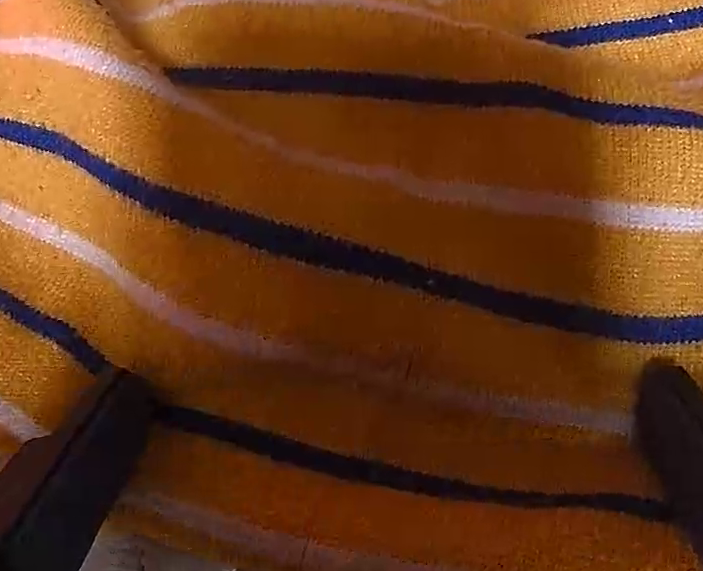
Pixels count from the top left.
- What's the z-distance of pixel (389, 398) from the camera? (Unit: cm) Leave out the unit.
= 10.7
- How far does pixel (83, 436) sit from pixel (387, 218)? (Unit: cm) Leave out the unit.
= 6.4
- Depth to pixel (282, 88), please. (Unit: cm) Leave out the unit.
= 11.7
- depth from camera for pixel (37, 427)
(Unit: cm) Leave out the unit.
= 10.4
